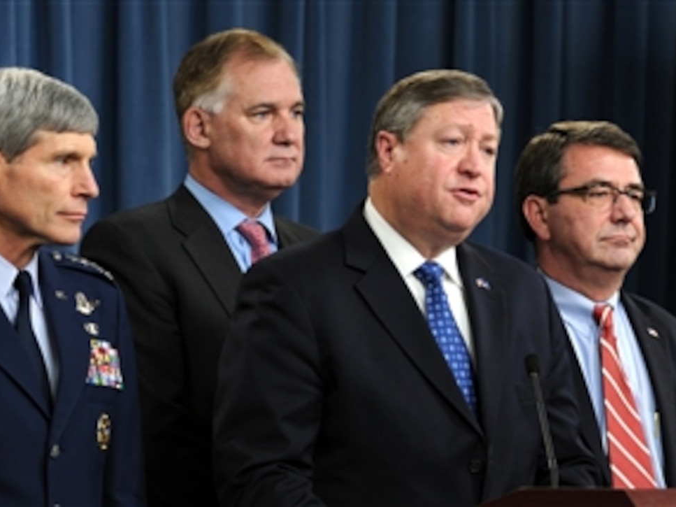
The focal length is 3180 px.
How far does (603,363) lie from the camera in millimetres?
7499

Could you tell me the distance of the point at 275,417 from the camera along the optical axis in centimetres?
567

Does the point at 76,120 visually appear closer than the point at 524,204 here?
Yes

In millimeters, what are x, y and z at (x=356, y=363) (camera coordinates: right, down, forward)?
(35, 201, 5828)

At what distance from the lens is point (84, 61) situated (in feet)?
29.9

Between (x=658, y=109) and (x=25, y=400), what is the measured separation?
571 cm

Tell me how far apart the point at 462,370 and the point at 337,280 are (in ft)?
0.96

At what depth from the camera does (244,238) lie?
280 inches

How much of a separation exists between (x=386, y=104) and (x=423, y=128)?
19 cm

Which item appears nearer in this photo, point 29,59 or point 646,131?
point 29,59

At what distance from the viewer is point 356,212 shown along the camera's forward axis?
6309mm

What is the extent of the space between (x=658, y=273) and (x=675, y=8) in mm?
910

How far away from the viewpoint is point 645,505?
4.47 metres

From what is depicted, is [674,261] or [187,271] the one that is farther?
[674,261]

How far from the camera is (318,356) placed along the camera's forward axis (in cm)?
583

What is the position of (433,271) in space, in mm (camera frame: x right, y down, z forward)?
(185, 35, 6207)

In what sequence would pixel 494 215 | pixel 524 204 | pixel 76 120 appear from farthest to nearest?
pixel 494 215, pixel 524 204, pixel 76 120

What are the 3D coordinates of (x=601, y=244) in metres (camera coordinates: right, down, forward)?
(0.64, -0.02, 7.78)

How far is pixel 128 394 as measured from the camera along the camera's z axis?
593cm

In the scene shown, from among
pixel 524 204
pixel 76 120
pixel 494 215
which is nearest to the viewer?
pixel 76 120

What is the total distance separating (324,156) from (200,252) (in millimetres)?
3079

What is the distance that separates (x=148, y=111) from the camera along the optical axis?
364 inches

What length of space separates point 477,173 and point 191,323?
0.75 metres
